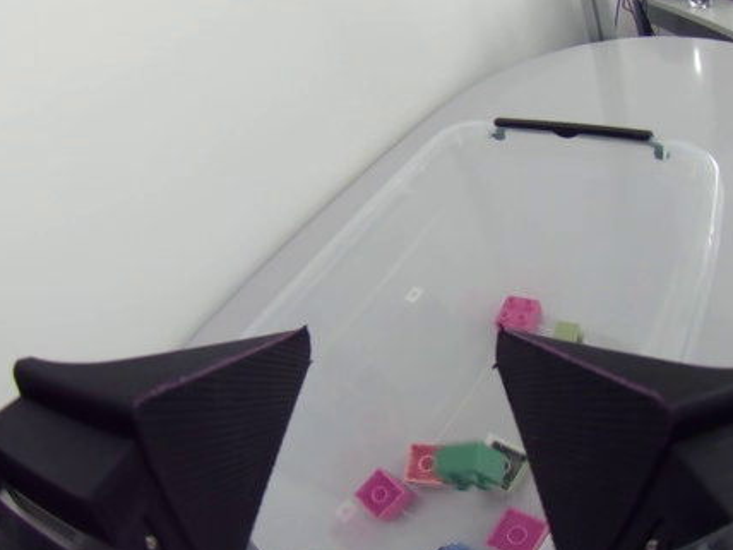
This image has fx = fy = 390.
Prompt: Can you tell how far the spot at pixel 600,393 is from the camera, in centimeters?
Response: 5.8 cm or so.

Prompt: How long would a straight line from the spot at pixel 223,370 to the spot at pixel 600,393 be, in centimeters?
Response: My estimate is 6.9 cm.

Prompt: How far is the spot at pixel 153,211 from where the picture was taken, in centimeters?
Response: 46.7 cm.

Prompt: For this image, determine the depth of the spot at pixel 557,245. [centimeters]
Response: 27.2 cm.

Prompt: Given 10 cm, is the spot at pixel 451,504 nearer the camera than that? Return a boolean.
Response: False

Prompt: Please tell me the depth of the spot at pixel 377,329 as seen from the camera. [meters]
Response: Depth: 0.256 m.

